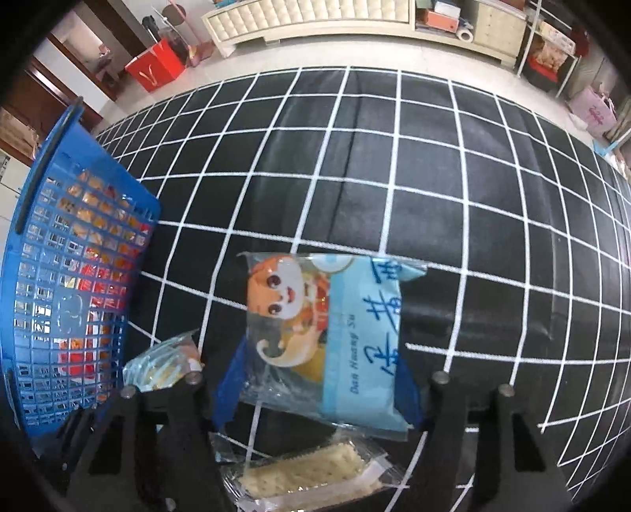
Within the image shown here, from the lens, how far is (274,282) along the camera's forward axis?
0.099 metres

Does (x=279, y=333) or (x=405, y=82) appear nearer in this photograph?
(x=279, y=333)

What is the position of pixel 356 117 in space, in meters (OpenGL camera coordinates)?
(0.031, 0.114, -0.155)

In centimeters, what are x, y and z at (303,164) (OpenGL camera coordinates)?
(-0.8, 7.1, -15.4)

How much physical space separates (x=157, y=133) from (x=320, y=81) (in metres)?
0.200

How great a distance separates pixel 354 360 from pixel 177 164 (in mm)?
218

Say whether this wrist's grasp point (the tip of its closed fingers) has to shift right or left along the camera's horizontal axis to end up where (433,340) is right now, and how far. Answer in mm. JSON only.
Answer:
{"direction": "right", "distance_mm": 61}

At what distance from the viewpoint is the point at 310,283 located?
0.096m

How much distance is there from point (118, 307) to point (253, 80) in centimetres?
25.3

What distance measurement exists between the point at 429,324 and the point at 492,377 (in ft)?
0.181

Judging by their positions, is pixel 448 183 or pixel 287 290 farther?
pixel 448 183

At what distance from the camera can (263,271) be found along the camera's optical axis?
0.101 meters

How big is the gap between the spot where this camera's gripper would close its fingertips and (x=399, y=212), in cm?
8.5

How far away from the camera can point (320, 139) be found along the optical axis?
156mm

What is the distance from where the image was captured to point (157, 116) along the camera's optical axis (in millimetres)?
224

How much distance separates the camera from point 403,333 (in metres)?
0.119

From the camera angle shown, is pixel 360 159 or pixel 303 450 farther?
pixel 360 159

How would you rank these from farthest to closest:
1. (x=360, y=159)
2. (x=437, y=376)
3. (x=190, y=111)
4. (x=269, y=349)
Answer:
(x=190, y=111)
(x=360, y=159)
(x=269, y=349)
(x=437, y=376)

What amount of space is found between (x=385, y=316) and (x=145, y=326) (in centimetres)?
17.6

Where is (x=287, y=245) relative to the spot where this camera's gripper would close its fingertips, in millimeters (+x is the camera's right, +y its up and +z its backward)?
(-18, 50, -13)

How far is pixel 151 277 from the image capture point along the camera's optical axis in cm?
16.1

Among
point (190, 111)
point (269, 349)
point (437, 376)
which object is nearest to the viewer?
point (437, 376)

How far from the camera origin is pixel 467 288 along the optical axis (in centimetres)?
11.6

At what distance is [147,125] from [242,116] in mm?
180

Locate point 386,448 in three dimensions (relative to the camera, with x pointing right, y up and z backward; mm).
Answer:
(40, -100, -104)

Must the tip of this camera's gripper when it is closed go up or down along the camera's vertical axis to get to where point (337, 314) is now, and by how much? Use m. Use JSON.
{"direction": "up", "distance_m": 0.019}

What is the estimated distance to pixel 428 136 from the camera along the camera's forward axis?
140mm
